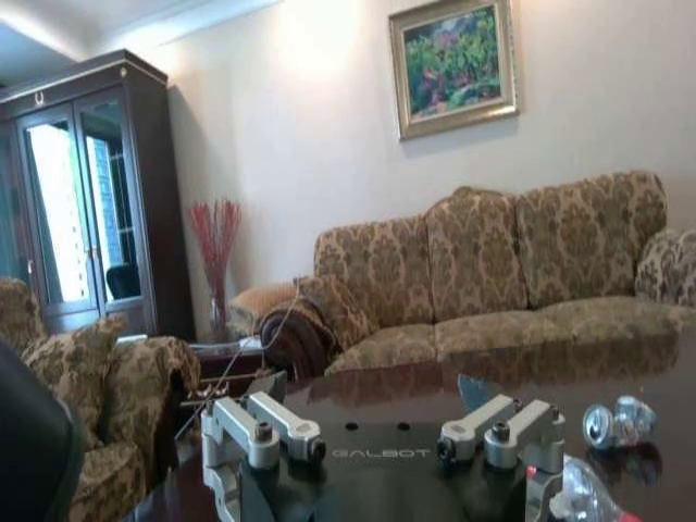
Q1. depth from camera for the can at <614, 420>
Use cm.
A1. 59.2 centimeters.

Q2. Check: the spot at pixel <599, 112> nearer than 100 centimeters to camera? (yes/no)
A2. No.

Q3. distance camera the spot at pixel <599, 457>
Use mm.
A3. 561 millimeters.

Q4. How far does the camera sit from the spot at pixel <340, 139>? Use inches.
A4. 100.7 inches.

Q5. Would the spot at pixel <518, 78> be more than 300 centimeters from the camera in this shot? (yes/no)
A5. No.

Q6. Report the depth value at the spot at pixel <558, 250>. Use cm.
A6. 195.7 centimeters.

